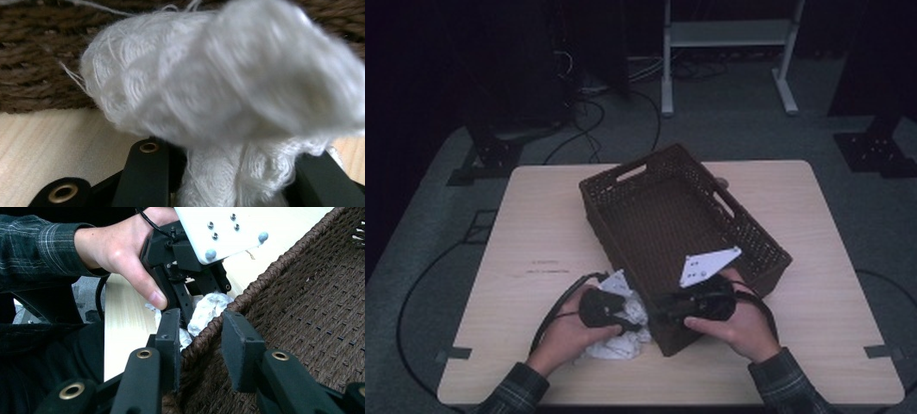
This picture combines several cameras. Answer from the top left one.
Which has more distance from the camera: the spot at pixel <38, 116> or the spot at pixel <297, 186>?
Answer:
The spot at pixel <38, 116>
Which has more distance from the camera: the cloth at <234, 90> or the spot at pixel <75, 144>?
Answer:
The spot at pixel <75, 144>
Work out how far the spot at pixel <319, 157> is from the camera's viewpoint. No need to be exact.
Answer:
7 centimetres
